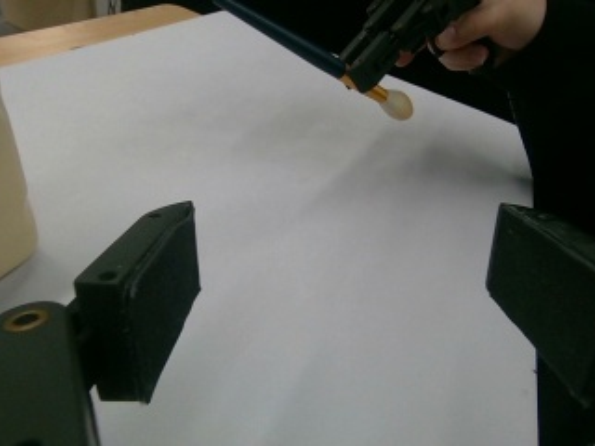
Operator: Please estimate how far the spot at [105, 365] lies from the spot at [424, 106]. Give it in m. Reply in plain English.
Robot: Straight line: 0.522 m.
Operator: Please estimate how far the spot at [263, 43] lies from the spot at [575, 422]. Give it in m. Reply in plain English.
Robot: Straight line: 0.530 m.
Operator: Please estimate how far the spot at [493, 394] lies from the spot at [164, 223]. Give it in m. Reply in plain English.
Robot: Straight line: 0.229 m.
